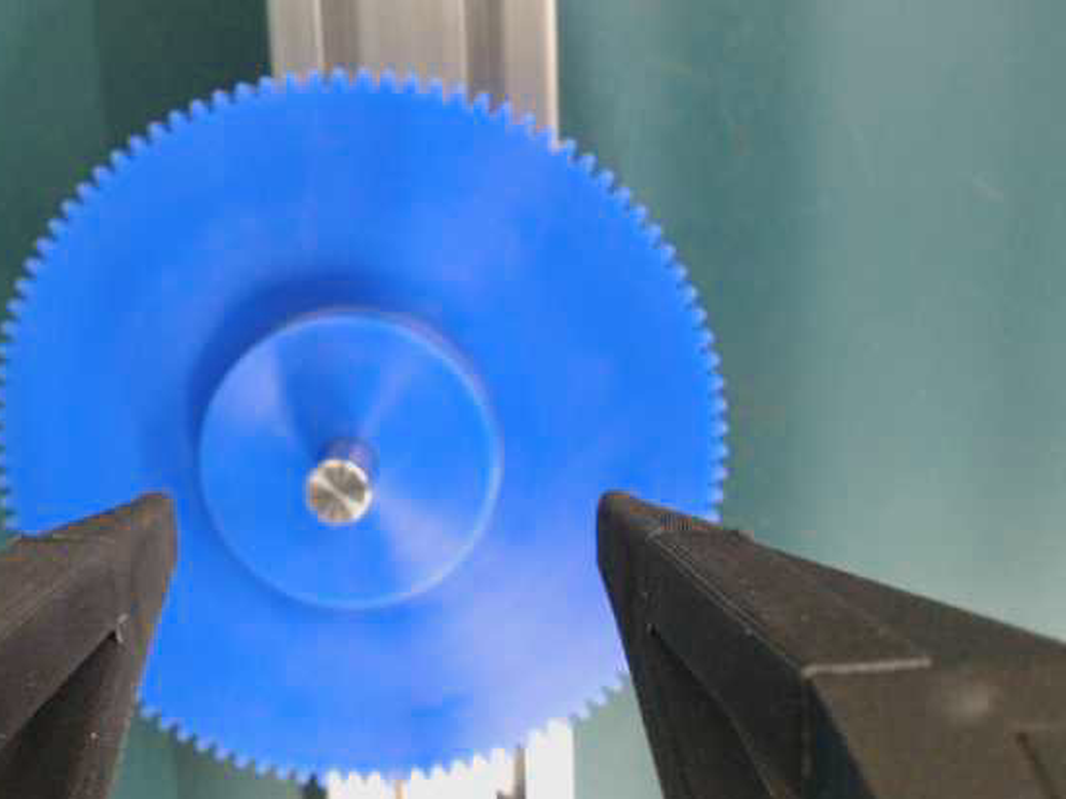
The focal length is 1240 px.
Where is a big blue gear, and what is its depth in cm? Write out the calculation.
Pixel: (357, 451)
Edge pixels: (148, 131), (584, 708)
Size in pixels = √((584 − 148)² + (708 − 131)²) = 723 px
Actual size ≈ 15.7 cm
Distance from the camera = focal length × actual size ÷ size in pixels = 1240 × 15.7 ÷ 723 = 26.9 cm
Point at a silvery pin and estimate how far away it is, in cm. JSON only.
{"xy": [340, 484], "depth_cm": 24.3}
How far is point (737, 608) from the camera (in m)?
0.114
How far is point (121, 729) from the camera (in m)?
0.146
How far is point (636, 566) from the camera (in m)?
0.144
